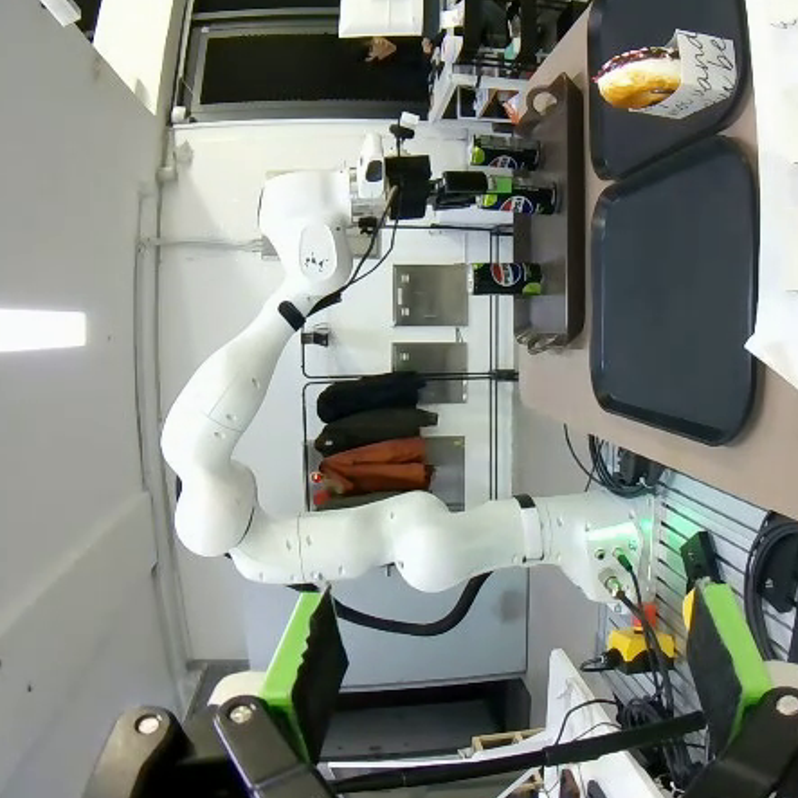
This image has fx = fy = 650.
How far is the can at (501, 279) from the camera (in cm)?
102.0
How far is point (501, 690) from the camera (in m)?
4.279
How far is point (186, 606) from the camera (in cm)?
388.0
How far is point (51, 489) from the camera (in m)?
2.439
